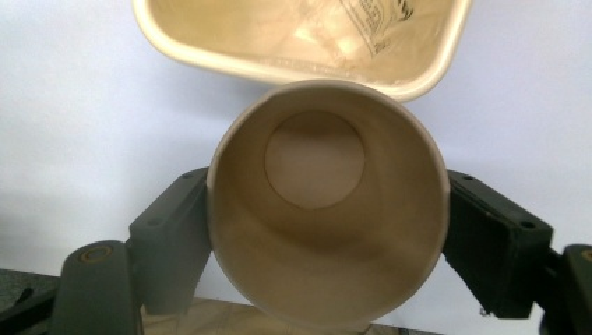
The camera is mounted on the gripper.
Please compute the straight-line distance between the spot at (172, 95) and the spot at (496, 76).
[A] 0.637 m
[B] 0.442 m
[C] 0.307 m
C
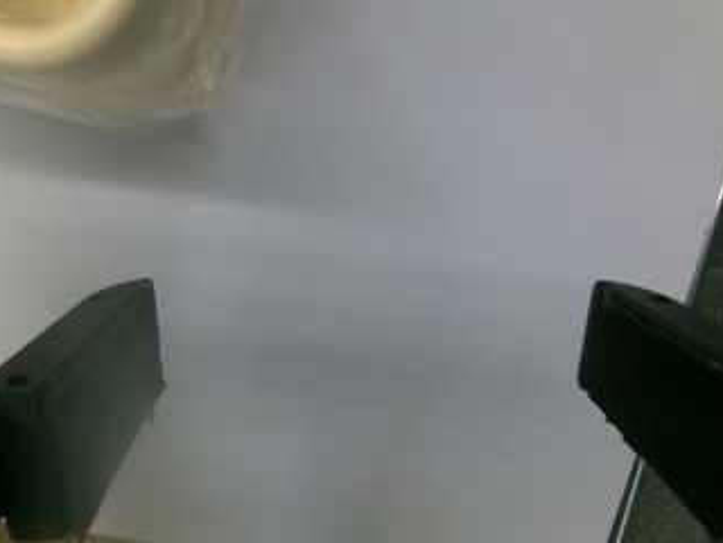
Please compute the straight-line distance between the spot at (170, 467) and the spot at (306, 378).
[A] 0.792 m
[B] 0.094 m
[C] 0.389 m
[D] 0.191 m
B
